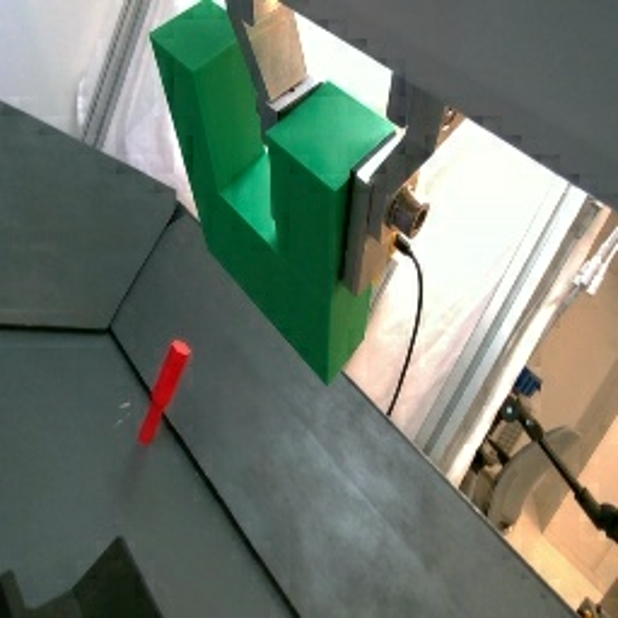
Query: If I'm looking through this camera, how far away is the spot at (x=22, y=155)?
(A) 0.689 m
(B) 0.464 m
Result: B
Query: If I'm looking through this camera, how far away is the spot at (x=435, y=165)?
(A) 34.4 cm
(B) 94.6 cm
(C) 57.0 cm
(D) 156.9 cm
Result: C
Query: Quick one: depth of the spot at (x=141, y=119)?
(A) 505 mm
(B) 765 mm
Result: B
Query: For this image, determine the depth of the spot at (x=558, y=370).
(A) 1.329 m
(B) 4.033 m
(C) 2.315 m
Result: C
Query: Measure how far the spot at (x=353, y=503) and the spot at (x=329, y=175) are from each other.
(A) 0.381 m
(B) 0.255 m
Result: A
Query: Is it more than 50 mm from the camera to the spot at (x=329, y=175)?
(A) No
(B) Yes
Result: B
